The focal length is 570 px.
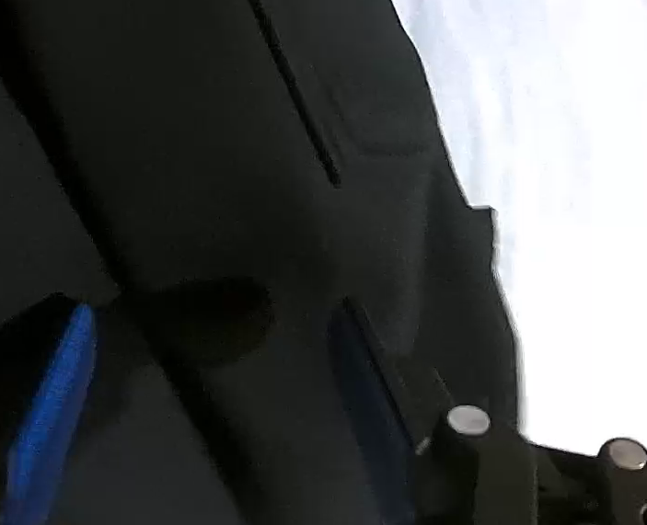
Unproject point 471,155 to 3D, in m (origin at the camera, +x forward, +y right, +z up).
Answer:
(0.314, 0.086, 0.058)

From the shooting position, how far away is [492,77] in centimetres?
35.1

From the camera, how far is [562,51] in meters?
0.510

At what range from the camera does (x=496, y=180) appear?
1.118ft

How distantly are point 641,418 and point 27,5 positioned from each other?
2.700 feet

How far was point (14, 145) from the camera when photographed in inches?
4.34

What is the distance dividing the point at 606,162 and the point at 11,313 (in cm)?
64.4

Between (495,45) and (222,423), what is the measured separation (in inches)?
12.72

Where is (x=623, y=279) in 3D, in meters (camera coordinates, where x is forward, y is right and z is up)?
(0.622, 0.366, -0.032)

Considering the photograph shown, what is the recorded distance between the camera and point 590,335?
1.657 feet

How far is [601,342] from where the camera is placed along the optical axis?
0.536 m

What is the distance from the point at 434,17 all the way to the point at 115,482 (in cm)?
27.8

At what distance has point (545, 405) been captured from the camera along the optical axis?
1.329 feet

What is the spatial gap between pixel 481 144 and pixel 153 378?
25.2 cm

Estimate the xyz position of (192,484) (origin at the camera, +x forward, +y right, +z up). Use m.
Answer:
(0.148, -0.034, -0.063)

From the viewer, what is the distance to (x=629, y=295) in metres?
0.643

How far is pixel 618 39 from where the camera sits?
2.488 feet

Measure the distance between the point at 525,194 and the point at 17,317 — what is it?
0.347m
